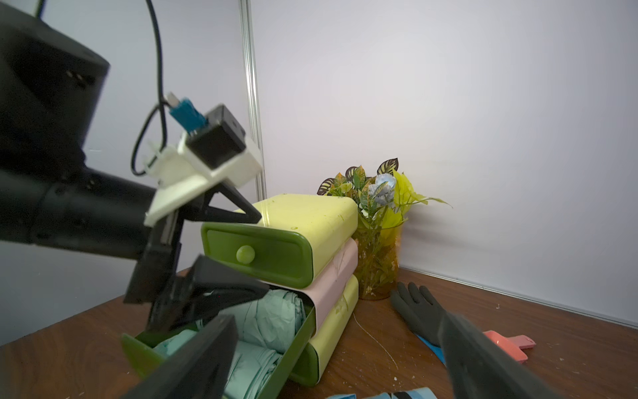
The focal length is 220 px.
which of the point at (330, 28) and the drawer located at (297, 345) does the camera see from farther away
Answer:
the point at (330, 28)
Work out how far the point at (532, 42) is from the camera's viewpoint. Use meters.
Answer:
0.441 m
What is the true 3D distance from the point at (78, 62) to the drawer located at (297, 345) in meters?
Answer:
0.303 m
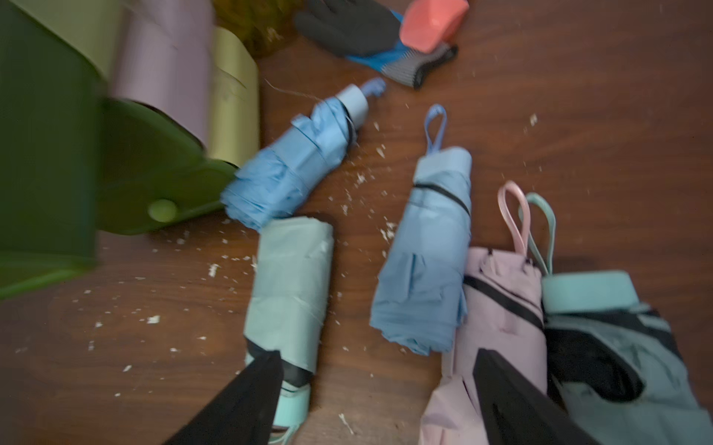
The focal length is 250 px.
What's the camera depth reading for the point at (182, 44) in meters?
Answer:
0.230 m
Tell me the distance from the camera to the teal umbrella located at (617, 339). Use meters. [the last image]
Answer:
0.151 m
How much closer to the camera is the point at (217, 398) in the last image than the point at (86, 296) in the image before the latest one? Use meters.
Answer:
0.490 m
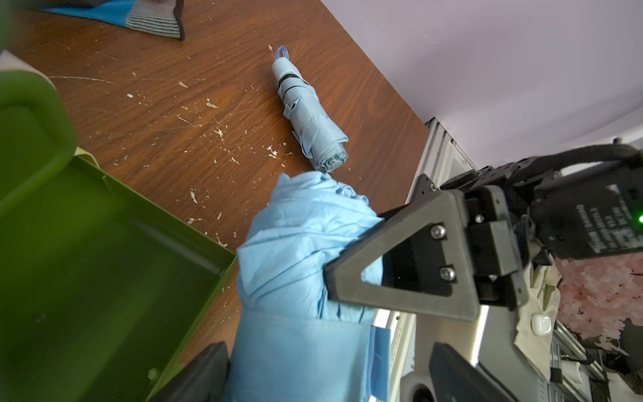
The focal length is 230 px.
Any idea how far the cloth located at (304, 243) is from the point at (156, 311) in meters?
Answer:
0.191 m
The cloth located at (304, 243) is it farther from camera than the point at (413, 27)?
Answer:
no
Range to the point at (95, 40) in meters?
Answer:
0.263 m
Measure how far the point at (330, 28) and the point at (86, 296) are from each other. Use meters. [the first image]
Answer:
0.934 m
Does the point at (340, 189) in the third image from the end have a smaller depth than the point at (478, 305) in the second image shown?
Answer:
no
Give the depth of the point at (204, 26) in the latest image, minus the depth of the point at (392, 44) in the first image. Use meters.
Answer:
-0.230 m
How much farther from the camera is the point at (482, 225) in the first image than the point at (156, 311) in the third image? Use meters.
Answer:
0.342 m
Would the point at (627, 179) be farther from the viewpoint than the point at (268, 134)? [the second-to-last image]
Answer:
no
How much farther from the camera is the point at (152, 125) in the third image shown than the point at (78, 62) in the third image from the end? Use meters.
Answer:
0.132 m
